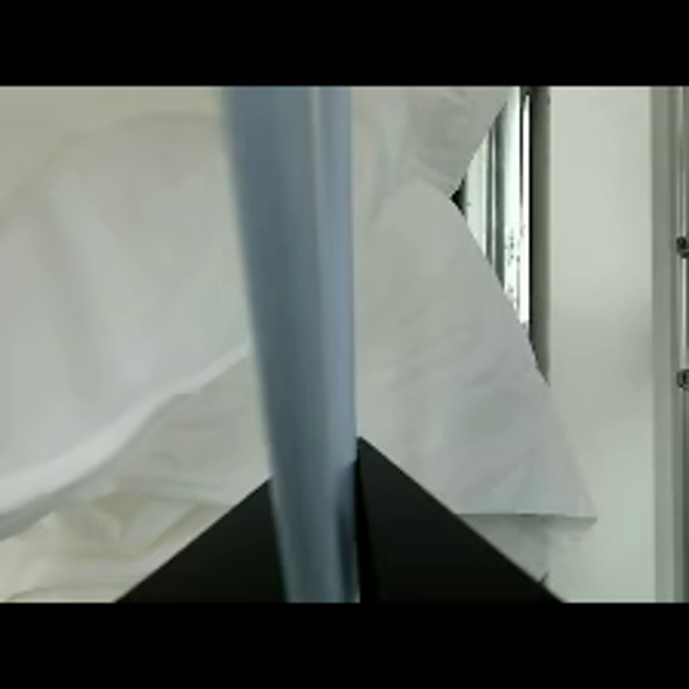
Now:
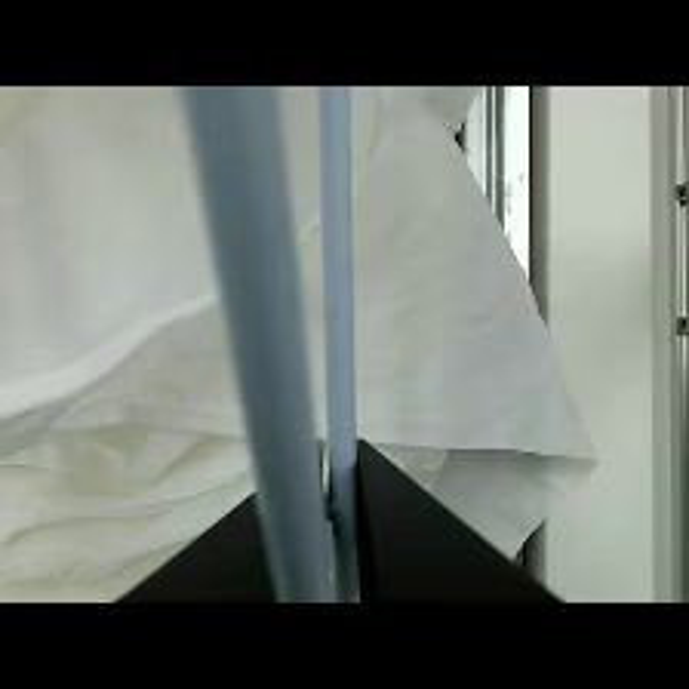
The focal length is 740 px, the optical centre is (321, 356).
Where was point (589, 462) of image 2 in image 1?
[589, 519]
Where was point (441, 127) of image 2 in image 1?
[439, 189]
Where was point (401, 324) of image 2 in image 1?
[400, 386]
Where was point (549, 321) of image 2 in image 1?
[549, 375]
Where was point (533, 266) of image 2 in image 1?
[534, 320]
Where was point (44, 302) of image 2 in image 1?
[45, 369]
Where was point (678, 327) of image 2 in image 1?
[679, 380]
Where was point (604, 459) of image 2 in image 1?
[605, 513]
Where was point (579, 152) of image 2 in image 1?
[580, 205]
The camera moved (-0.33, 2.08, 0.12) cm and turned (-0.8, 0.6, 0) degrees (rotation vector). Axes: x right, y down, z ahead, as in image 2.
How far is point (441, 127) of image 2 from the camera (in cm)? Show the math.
In image 1: (439, 189)
Lens distortion: small
Without the rotation = (439, 189) rotated by (0.8, -0.6, 0) degrees = (431, 178)
Disparity in y = 178 - 127 = 51 px
Pixels from centre = 178 - 356 = -178 px
Depth = (focal length * move down - pixels from centre * move ahead) / disparity = (740 * 2.08 - (-178) * 0.12) / 51 = (1539.2 - (-21.36)) / 51 = 1560.56 / 51 = 30.6 cm
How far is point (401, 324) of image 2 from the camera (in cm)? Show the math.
In image 1: (400, 386)
Lens distortion: small
Without the rotation = (400, 386) rotated by (0.8, -0.6, 0) degrees = (392, 376)
Disparity in y = 376 - 324 = 52 px
Pixels from centre = 376 - 356 = 20 px
Depth = (focal length * move down - pixels from centre * move ahead) / disparity = (740 * 2.08 - 20 * 0.12) / 52 = (1539.2 - 2.4) / 52 = 1536.8 / 52 = 29.6 cm
